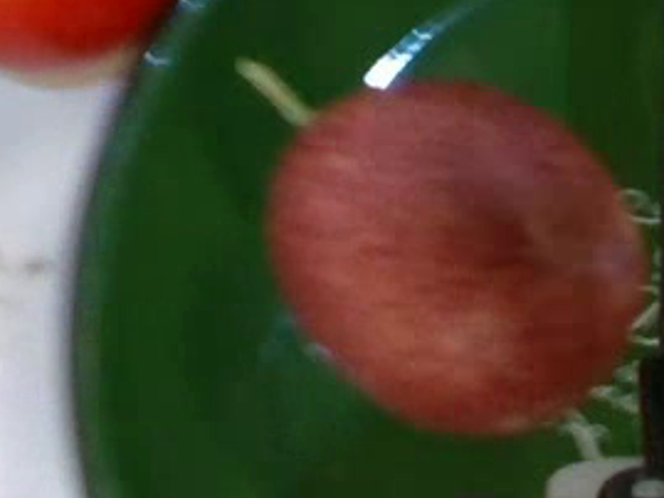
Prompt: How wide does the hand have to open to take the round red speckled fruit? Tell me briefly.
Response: Probably around 2.6 inches.

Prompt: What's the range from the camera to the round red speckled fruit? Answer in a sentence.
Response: The round red speckled fruit sits about 9.5 inches away.

